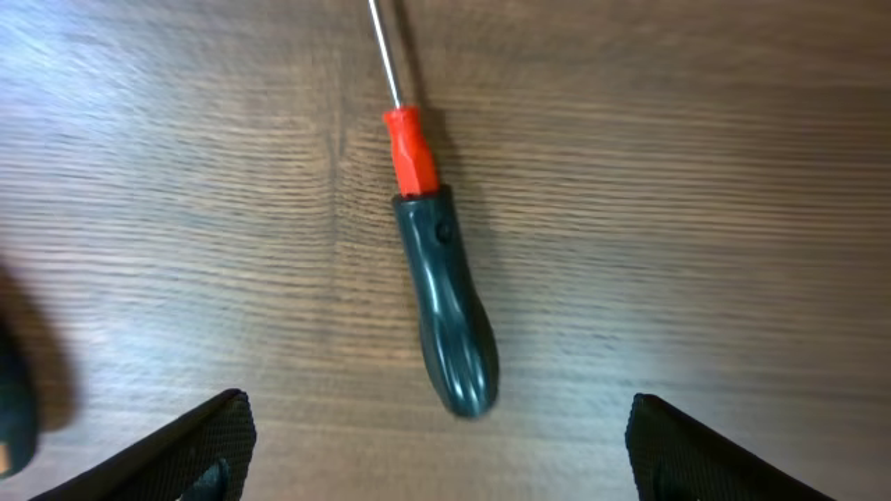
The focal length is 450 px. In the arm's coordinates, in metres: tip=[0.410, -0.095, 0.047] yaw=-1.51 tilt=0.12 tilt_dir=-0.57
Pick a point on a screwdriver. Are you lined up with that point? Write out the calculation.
Screwdriver: at (460, 350)
Where the gripper would land: (431, 322)
Error right in the image ≈ 0.008 m
Error up in the image ≈ -0.009 m
Image right, in the arm's axes = (cos(yaw), sin(yaw)) = (cos(-1.51), sin(-1.51)) = (0.061, -0.998)
Image up, in the arm's axes = (-sin(yaw), cos(yaw)) = (0.998, 0.061)
Move = error right × image right + error up × image up = 0.008 × (0.061, -0.998) + (-0.009) × (0.998, 0.061) = (-0.008, -0.009) m
Target = tip + move = (0.410, -0.095) + (-0.008, -0.009) = (0.402, -0.104) m
Distance to move = √((-0.008)² + (-0.009)²) = 0.012 m
Lined up (within 0.02 m)? 0.012 < 0.02, so yes
